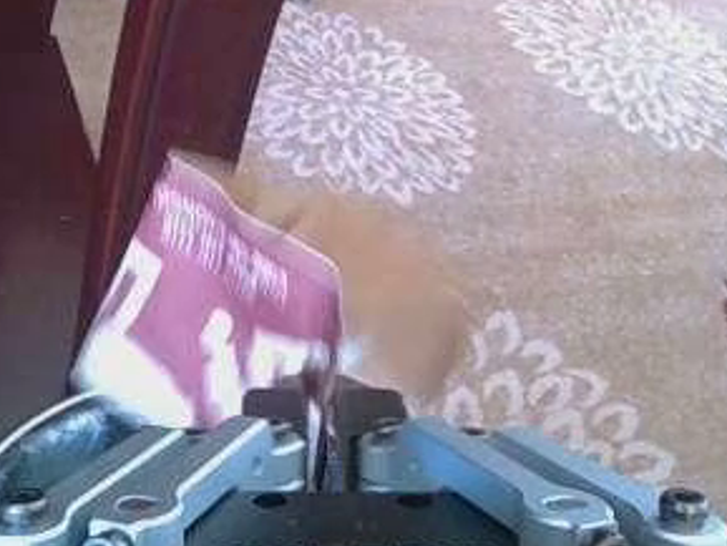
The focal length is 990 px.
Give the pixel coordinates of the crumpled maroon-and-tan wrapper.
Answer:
(225, 300)

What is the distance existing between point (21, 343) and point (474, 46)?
0.81m

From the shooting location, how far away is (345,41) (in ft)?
3.86

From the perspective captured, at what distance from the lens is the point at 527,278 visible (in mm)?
1008

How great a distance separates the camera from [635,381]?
966mm

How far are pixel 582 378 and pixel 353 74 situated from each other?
0.43m

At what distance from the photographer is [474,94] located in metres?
1.20

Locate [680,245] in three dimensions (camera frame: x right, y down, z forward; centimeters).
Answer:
(35.5, -3.4, 115.1)

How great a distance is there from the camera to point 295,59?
43.74 inches

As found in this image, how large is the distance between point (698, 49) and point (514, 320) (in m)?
0.78

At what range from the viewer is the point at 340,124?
1.06 m

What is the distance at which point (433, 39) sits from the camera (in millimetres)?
1257

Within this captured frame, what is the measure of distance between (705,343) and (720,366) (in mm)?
28

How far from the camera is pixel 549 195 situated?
44.06 inches

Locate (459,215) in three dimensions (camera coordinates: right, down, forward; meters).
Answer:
(0.097, -0.061, 1.032)
